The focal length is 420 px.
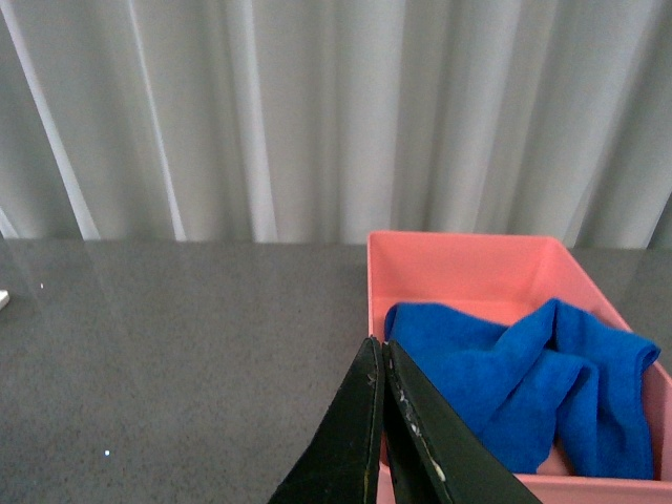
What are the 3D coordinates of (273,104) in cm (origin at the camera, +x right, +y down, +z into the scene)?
(-9.2, -22.3, 60.9)

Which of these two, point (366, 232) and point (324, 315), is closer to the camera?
point (324, 315)

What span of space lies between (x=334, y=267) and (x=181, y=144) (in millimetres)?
308

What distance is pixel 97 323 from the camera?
55.0cm

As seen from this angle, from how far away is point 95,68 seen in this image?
61.1 centimetres

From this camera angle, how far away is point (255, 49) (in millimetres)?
559

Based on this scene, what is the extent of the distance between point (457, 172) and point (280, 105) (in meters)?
0.292

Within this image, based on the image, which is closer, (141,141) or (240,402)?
(240,402)

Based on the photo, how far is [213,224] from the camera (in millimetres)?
752

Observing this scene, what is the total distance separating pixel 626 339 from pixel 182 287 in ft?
1.809

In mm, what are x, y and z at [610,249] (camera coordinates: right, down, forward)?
(484, -14, 731)

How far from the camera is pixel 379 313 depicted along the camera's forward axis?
0.567 m

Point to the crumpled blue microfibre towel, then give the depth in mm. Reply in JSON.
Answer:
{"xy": [546, 384], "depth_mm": 377}

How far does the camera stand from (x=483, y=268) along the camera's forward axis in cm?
56.8

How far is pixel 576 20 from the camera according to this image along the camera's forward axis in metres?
0.558

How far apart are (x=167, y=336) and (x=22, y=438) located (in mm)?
173

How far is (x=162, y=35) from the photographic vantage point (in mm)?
564

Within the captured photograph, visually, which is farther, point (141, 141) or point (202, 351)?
point (141, 141)
